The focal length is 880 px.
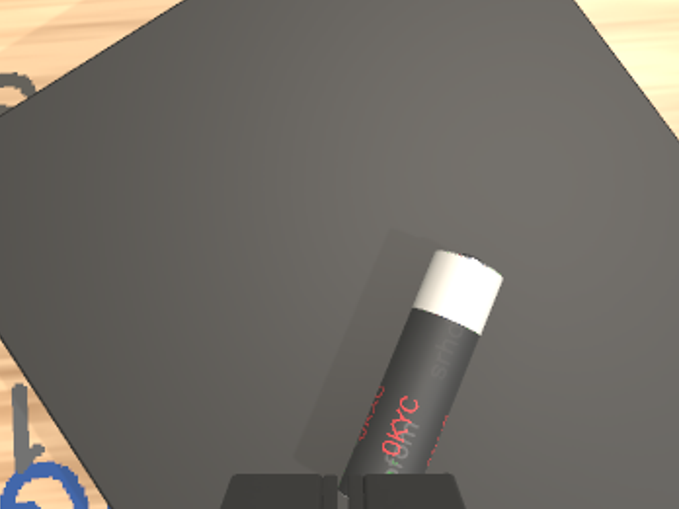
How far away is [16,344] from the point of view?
0.176 meters

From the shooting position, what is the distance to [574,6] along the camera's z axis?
18.8 cm

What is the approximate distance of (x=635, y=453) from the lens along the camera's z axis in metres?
0.177

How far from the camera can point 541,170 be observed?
0.603 feet

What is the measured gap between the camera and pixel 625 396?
17.9 centimetres

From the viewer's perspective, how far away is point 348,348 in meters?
0.178

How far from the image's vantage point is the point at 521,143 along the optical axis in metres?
0.184

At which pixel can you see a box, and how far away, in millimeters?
(299,246), 180 millimeters

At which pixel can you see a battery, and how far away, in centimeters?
(426,367), 16.4 centimeters

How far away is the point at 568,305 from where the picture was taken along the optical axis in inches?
7.10
